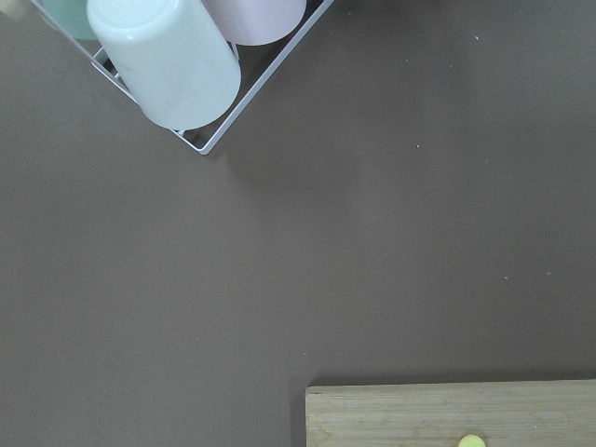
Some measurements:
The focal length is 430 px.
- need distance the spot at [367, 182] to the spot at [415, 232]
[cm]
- ~6.0 cm
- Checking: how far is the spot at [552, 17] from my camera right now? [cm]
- ~38.4 cm
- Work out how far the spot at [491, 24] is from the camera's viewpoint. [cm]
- ~38.7 cm
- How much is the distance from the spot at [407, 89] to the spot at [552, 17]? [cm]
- ~14.6 cm
